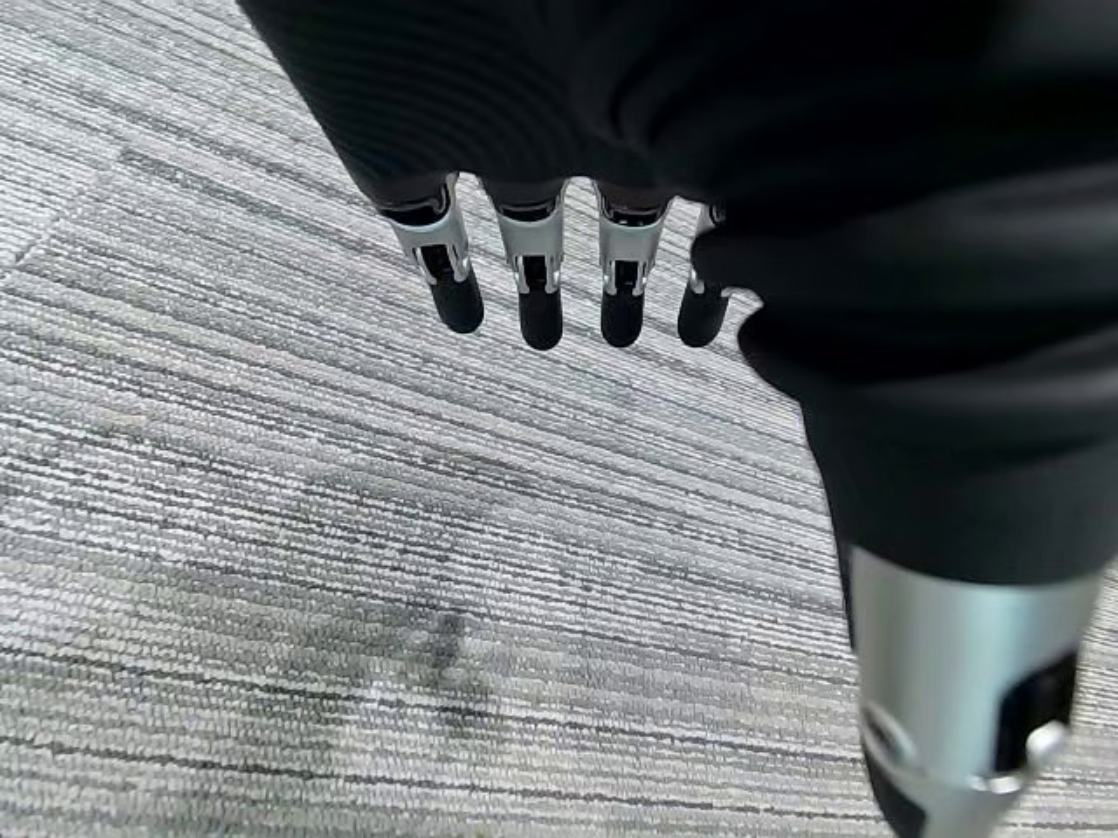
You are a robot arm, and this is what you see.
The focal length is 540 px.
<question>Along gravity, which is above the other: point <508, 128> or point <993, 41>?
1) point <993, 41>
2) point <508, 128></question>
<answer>1</answer>
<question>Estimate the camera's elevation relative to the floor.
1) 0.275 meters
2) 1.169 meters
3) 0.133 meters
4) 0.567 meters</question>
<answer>1</answer>
